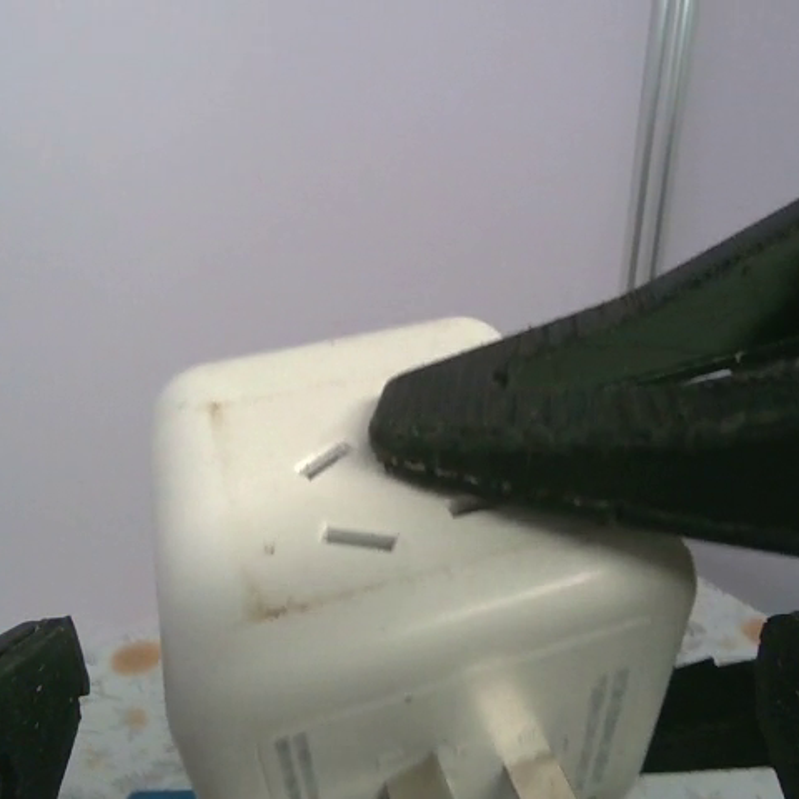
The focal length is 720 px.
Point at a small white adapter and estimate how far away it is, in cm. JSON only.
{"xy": [420, 640], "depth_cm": 6.8}
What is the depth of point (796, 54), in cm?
60.6
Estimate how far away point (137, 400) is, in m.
0.547
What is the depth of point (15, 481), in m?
0.521
